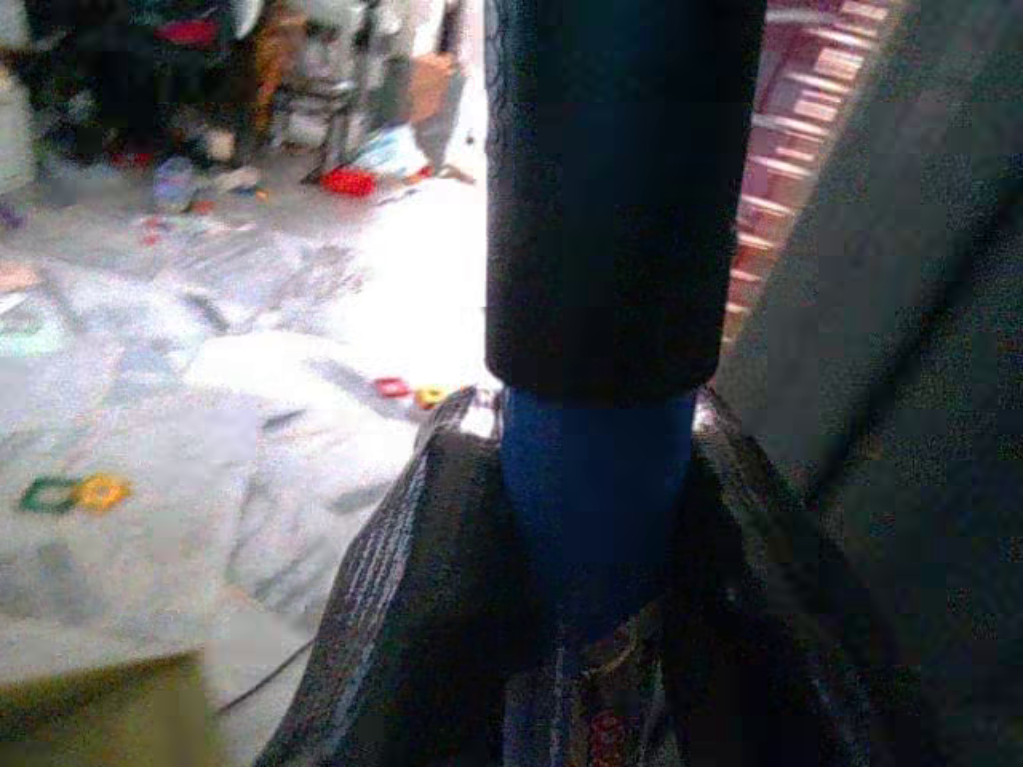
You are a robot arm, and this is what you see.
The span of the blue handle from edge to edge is 16 millimetres.
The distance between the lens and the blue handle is 62 millimetres.
